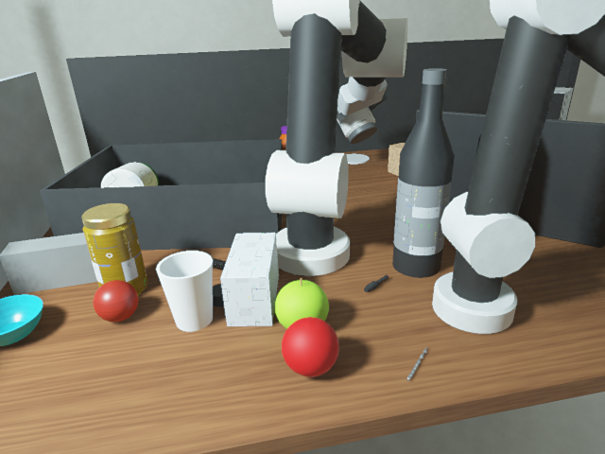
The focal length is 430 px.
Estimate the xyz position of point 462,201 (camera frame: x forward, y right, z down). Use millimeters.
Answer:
(542, 203, -32)

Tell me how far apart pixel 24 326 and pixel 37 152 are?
0.64 m

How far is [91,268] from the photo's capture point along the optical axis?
26.50 inches

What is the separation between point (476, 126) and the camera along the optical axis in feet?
2.40

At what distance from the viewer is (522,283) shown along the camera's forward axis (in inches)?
25.30

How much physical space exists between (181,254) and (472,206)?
37.6 centimetres

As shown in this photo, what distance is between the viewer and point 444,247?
2.460ft

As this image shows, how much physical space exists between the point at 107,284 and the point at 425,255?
0.46 meters

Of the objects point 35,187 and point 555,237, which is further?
point 35,187

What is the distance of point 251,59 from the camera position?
121.1 centimetres

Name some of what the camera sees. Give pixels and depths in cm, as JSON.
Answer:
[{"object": "bottle", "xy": [423, 184], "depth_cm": 60.0}, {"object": "box", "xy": [250, 280], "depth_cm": 54.0}, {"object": "cup", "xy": [188, 289], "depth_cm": 53.0}, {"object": "ball", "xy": [310, 346], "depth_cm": 45.4}]

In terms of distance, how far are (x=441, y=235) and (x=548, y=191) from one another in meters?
0.23

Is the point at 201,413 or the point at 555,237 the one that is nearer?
the point at 201,413

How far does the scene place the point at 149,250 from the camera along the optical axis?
30.54 inches

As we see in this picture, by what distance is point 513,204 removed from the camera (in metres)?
0.49

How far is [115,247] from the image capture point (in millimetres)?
593

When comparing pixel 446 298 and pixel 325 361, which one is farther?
pixel 446 298

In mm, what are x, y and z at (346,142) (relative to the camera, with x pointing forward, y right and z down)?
(1369, 141, -271)
